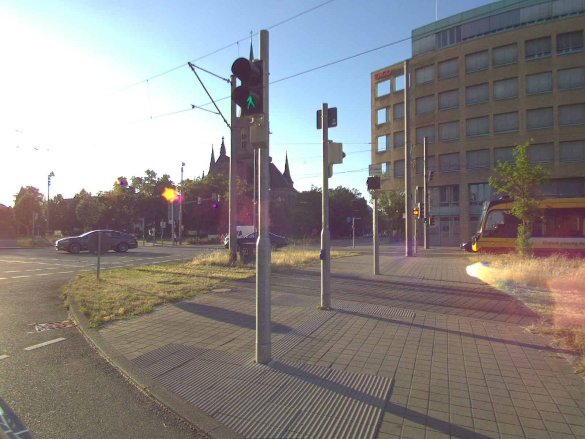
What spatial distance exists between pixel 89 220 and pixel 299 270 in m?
51.4

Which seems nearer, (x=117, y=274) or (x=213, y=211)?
(x=117, y=274)

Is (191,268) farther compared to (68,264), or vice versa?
(68,264)

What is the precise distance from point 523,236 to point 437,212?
25.6m

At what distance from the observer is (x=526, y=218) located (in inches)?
709

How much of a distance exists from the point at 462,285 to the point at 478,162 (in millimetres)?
36023

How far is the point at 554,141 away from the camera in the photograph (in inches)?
1448

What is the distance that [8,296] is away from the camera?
749 centimetres

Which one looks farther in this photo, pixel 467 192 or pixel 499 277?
pixel 467 192

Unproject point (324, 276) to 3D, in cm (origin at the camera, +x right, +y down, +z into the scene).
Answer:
(92, 163, 1073)

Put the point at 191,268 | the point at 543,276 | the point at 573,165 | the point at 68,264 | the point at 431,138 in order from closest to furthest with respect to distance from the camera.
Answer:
the point at 543,276 → the point at 191,268 → the point at 68,264 → the point at 573,165 → the point at 431,138

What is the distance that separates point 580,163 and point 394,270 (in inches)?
1370

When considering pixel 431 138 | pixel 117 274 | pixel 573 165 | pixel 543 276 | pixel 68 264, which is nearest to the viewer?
pixel 543 276

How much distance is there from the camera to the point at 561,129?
3654cm

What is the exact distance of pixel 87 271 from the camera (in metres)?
12.5

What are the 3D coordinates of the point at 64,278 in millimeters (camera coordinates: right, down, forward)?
(-6686, 1674, 10516)

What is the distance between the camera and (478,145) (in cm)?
4005

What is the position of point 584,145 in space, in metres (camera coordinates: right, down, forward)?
(28.04, -6.89, 35.93)

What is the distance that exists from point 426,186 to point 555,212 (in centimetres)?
1899

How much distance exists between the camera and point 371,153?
48.5 meters

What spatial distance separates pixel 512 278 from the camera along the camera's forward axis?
9.42m

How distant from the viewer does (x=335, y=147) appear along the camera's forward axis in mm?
6639

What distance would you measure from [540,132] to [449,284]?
3662 centimetres
